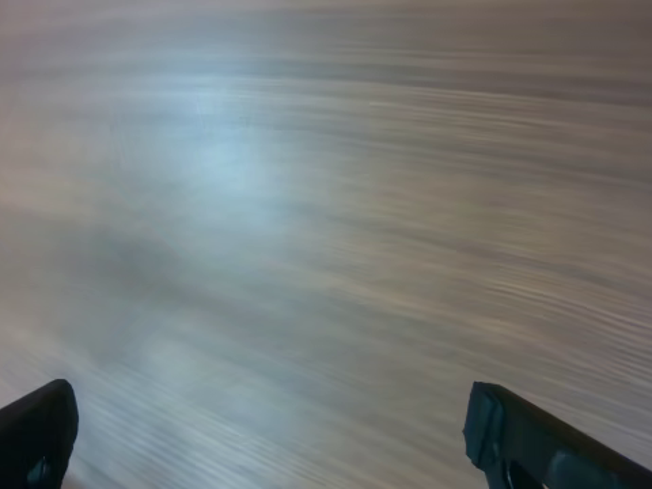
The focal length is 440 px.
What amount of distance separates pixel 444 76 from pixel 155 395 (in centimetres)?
34.8

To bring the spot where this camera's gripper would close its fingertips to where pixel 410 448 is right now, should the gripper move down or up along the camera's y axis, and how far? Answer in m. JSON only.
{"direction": "down", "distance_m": 0.103}

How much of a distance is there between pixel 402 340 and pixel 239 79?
240 mm

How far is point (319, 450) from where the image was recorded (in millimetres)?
327

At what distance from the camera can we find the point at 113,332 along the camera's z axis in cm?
40.0

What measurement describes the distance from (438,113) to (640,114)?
0.11m

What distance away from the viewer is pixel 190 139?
37.1 centimetres

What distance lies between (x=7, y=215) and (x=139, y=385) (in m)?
0.26

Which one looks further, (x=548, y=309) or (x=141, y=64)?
(x=141, y=64)

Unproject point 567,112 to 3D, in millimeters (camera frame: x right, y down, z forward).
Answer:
(142, -79, 276)

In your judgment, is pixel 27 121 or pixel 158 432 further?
pixel 27 121

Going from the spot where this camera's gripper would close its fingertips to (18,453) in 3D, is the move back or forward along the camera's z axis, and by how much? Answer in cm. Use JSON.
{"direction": "back", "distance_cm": 2.5}

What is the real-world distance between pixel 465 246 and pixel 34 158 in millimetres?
441

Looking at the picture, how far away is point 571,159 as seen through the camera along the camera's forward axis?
0.28 metres

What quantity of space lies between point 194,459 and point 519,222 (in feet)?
1.03

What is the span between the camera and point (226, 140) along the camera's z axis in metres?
0.36

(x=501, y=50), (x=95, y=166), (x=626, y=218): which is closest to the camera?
(x=626, y=218)

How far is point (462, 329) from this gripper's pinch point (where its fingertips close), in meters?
0.22

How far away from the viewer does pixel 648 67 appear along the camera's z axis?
0.864 feet

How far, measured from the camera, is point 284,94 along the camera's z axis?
34.0 centimetres

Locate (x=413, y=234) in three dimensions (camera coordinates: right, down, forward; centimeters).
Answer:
(5.8, -0.7, 30.6)

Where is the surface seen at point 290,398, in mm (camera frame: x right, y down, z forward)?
(-28, 118, 336)

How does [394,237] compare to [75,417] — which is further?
[394,237]

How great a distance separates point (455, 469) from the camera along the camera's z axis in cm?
29.5

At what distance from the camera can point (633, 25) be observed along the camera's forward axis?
0.872 ft

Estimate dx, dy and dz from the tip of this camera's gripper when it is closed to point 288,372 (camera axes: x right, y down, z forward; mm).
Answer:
(-19, 64, 242)

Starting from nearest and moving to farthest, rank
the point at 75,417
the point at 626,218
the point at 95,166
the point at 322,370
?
the point at 75,417 < the point at 626,218 < the point at 322,370 < the point at 95,166
